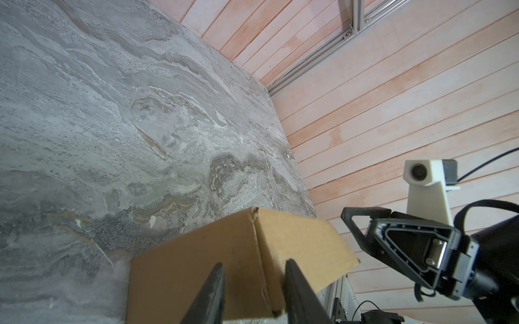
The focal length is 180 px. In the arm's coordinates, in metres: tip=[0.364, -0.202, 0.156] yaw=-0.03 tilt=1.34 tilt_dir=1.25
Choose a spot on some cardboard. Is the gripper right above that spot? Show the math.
Cardboard: at (196, 266)
Spot straight below the gripper: (255, 268)
Error right in the picture ≈ -0.005 m
Error up in the picture ≈ 0.008 m
Picture right, in the arm's axes = (cos(yaw), sin(yaw)) = (cos(-0.03), sin(-0.03)) = (1.000, -0.030)
Picture up, in the arm's axes = (-sin(yaw), cos(yaw)) = (0.030, 1.000)
Move = error right × picture right + error up × picture up = -0.005 × (1.000, -0.030) + 0.008 × (0.030, 1.000) = (-0.005, 0.008) m
Goal = tip + move = (0.364, -0.202) + (-0.005, 0.008) = (0.359, -0.194) m
Distance to move = √((-0.005)² + 0.008²) = 0.009 m
Lined up (within 0.02 m)? 0.009 < 0.02, so yes
